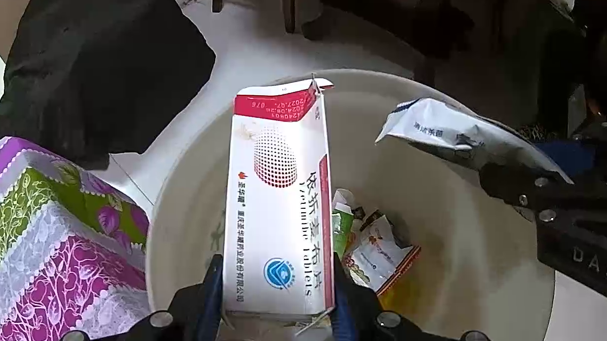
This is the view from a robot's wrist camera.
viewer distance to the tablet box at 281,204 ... 5 inches
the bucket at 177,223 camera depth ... 6 inches
